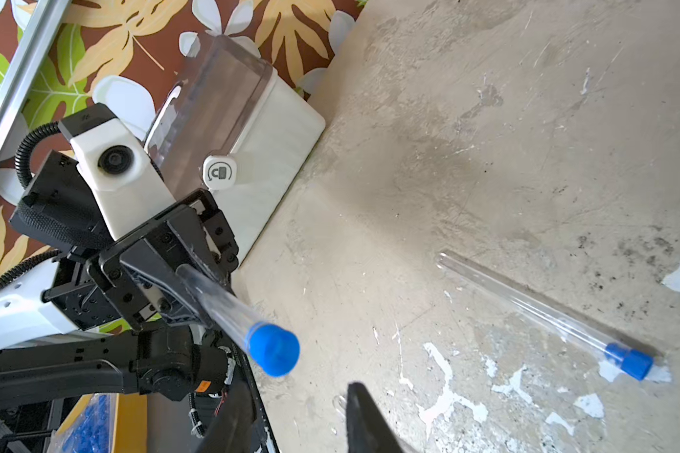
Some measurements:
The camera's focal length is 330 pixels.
Teleop here, how wide is the blue stopper seen at (272,342) so I can set the jaws?
2.0 centimeters
The test tube seen at (556,320) and the blue stopper seen at (272,342): which is further from the camera?
A: the test tube
B: the blue stopper
A
